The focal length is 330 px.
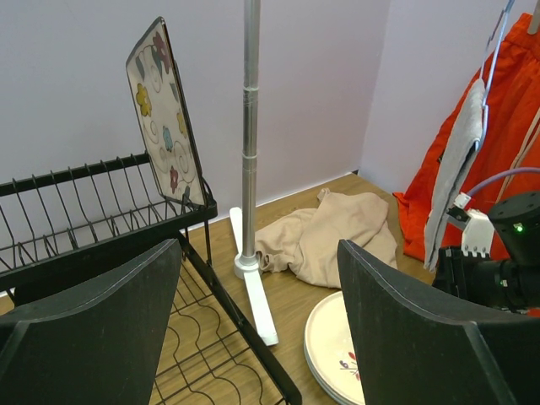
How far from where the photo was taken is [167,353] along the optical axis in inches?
19.52

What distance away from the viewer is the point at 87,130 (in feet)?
1.828

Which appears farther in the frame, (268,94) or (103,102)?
(268,94)

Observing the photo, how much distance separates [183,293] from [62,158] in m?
0.311

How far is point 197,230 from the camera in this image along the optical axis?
76.6cm

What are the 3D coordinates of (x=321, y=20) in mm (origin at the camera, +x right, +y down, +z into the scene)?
(105, -401, 707)

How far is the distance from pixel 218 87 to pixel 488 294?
562 millimetres

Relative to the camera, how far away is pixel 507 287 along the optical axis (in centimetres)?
36.3

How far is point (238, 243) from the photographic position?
0.702 m

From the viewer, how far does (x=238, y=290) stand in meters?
0.618

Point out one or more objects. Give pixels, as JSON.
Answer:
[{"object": "black wire dish rack", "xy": [102, 245]}]

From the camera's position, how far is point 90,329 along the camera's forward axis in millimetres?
77

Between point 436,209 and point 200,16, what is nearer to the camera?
point 436,209

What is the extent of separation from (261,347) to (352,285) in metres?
0.376

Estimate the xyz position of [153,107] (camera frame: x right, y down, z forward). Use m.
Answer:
(-0.167, -0.139, 0.462)

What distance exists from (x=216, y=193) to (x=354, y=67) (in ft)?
1.529

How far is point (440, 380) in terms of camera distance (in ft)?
0.201

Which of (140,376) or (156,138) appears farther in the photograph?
(156,138)
